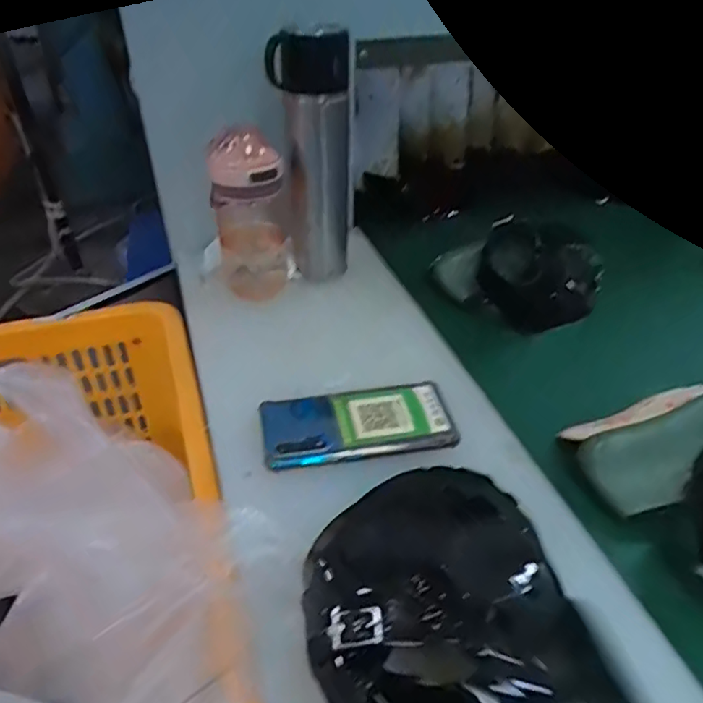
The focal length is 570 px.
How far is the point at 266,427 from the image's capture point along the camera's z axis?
465mm

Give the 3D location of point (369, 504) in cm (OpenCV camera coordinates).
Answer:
(1.2, 10.5, 39.0)

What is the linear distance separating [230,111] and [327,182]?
0.625 ft

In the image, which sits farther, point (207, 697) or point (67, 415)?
point (67, 415)

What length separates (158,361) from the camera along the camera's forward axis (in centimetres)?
70.7

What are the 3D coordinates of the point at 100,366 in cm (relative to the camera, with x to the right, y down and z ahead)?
(-29.7, 1.8, 67.5)

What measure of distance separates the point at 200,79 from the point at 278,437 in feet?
1.395

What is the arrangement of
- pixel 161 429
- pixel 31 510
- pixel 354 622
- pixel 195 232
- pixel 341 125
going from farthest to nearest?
pixel 161 429 → pixel 195 232 → pixel 341 125 → pixel 31 510 → pixel 354 622

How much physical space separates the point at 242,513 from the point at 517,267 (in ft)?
1.468

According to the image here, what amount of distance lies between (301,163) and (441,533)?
38.6cm

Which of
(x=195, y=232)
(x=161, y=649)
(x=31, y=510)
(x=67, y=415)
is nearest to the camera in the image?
(x=161, y=649)

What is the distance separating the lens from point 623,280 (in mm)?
777

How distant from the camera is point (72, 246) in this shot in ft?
6.352

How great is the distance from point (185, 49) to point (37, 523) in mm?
482

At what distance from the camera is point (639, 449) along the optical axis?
48.1 centimetres

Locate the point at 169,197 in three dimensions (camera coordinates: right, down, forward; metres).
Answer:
(-0.206, -0.175, 0.644)

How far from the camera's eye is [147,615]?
348 mm

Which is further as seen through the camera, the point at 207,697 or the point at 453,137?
the point at 453,137

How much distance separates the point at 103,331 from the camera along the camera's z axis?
0.645 metres

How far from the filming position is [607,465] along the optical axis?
1.581 feet

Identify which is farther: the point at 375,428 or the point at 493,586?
the point at 375,428

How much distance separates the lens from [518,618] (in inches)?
12.82

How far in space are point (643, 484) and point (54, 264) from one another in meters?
1.938
